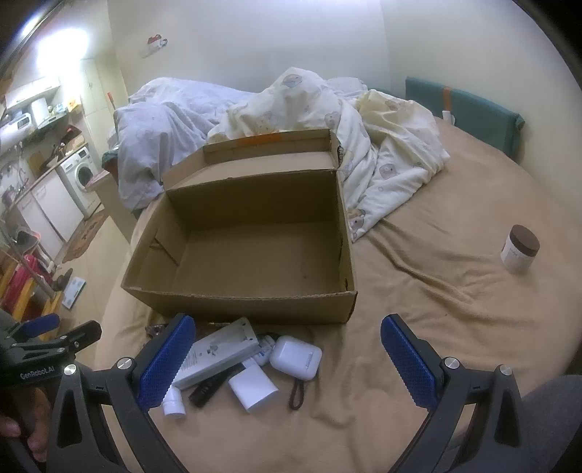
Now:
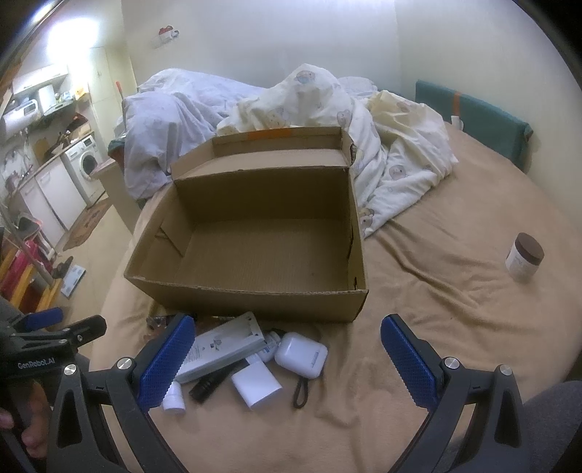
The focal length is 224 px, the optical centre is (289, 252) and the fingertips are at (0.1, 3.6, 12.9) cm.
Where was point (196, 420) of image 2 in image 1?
[196, 423]
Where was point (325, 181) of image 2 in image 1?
[314, 185]
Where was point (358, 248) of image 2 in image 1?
[347, 250]
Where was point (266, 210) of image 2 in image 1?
[258, 216]
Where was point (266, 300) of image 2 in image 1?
[258, 305]
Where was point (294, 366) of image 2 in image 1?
[289, 369]
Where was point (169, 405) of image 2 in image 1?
[170, 410]
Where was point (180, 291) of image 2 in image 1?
[176, 300]
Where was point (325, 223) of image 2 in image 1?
[317, 226]
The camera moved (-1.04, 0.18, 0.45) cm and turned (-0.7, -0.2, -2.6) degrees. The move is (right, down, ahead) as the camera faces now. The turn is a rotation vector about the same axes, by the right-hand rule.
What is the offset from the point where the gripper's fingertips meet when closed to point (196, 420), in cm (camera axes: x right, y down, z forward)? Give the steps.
Same point in image 1: (196, 423)
Lens distortion: too large to triangulate
Depth ~ 18.5 cm
Right of the camera ~ -10.6 cm
Down from the camera ~ 19.1 cm
Offset = (right, down, depth) - fingertips = (-10.6, 19.1, 18.5) - (0.1, 3.6, 12.9) = (-10.7, 15.5, 5.6) cm
Between the fingers? no
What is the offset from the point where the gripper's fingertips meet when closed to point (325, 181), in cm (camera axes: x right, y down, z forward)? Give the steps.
Same point in image 1: (314, 185)
Lens distortion: small
With the camera's turn undone = (314, 185) rotated by (0.7, 0.2, 2.6) degrees = (318, 183)
Shift in x = 318 - 325 = -7 px, too small to triangulate
Depth ~ 30.3 cm
Right of the camera ~ 5.1 cm
Down from the camera ~ -9.9 cm
Offset = (right, down, depth) - fingertips = (5.1, -9.9, 30.3) - (0.1, 3.6, 12.9) = (5.0, -13.5, 17.4) cm
Between the fingers? no
